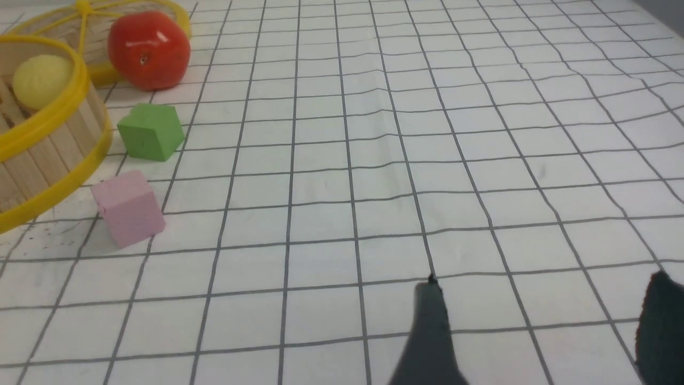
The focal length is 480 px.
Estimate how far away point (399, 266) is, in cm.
32.9
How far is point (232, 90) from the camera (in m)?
0.510
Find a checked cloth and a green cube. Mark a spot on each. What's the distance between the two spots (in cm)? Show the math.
Checked cloth: at (427, 134), depth: about 44.0 cm
Green cube: at (150, 131), depth: about 40.1 cm
Offset in the image plane: about 23.4 cm
Depth offset = 44.0 - 40.1 = 3.9 cm
Distance = sqrt(offset in the image plane^2 + depth offset^2) = sqrt(23.4^2 + 3.9^2) = 23.7 cm
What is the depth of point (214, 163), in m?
0.419
